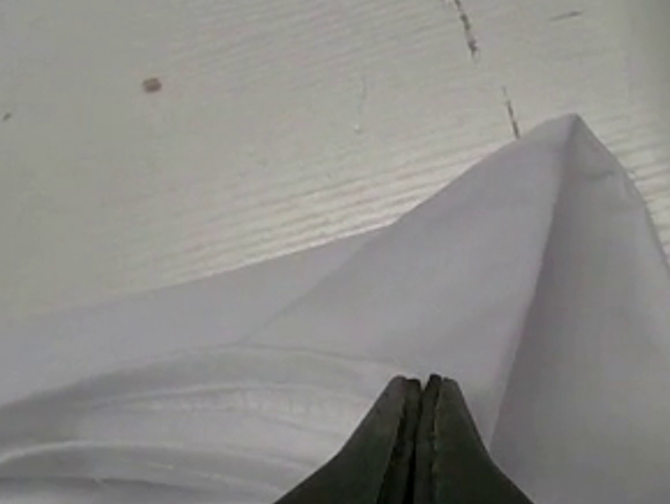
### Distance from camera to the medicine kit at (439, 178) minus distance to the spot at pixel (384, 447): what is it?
I don't see the medicine kit anywhere in the frame.

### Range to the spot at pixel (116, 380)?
The estimated depth of the spot at pixel (116, 380) from the camera is 31.4 cm.

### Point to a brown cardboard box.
There isn't a brown cardboard box in this view.

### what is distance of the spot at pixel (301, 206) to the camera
Measured from the camera, the spot at pixel (301, 206) is 30.7 cm away.

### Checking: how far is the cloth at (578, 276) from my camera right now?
Relative to the camera, the cloth at (578, 276) sits at a depth of 27.8 cm.

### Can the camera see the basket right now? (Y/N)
N

